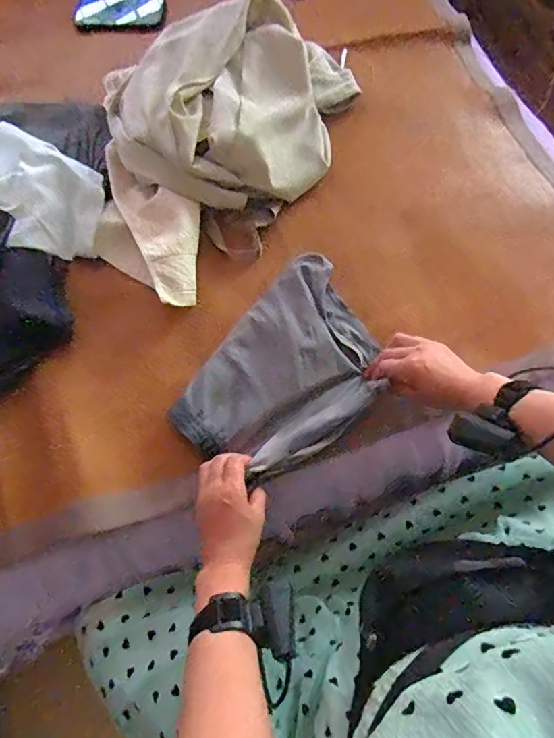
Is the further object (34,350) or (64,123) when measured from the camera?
(64,123)

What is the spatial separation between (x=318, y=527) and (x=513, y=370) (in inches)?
13.32

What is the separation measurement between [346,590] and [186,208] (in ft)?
1.838

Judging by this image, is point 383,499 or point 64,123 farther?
point 64,123

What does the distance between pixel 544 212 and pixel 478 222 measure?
0.324 feet

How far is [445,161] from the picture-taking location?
2.498 ft

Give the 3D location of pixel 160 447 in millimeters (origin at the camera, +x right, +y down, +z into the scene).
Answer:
(-150, 103, 628)

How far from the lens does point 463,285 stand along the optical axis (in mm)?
681

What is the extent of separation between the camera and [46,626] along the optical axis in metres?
0.630

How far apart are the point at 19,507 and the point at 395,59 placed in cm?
90.5

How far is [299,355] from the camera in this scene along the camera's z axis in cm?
61.6

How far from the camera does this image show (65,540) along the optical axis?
608 millimetres

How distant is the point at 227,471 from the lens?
0.545m

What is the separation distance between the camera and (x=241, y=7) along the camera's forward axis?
72.8 cm

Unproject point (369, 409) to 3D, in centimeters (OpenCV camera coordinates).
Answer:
(11.4, 5.0, 58.6)

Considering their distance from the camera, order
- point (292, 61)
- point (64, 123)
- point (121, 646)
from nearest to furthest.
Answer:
point (121, 646) → point (292, 61) → point (64, 123)

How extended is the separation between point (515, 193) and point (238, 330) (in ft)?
1.556

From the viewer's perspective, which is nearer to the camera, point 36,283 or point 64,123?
point 36,283

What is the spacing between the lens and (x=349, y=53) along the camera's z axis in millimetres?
832

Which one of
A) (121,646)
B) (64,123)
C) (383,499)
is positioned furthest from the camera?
(64,123)

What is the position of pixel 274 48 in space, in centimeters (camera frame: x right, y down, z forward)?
(-0.2, -46.9, 71.9)

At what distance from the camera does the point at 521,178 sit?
2.434ft

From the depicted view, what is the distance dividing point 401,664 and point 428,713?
0.126m
